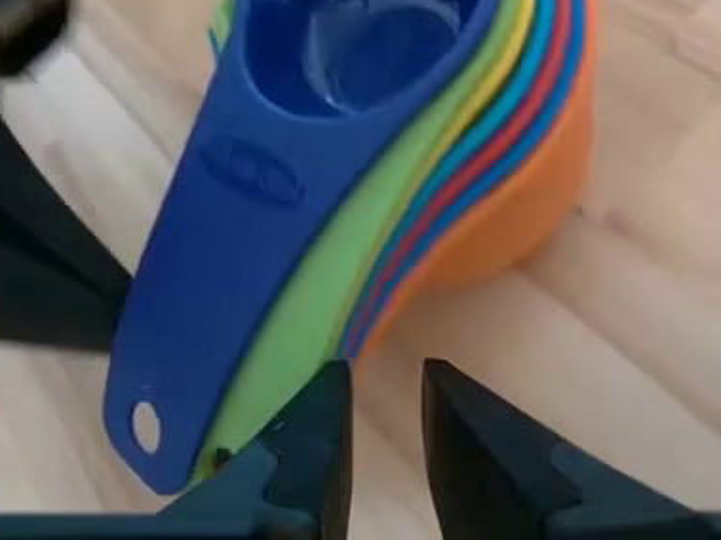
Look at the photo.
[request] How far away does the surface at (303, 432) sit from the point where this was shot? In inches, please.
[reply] 2.9 inches
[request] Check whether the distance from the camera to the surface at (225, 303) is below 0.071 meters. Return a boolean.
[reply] false
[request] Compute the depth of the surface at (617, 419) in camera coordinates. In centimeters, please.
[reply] 14.5 centimeters
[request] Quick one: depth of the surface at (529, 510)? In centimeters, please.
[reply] 6.2 centimeters
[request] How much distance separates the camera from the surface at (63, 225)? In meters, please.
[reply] 0.129 meters
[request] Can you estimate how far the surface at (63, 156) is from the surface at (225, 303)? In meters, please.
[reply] 0.178 meters
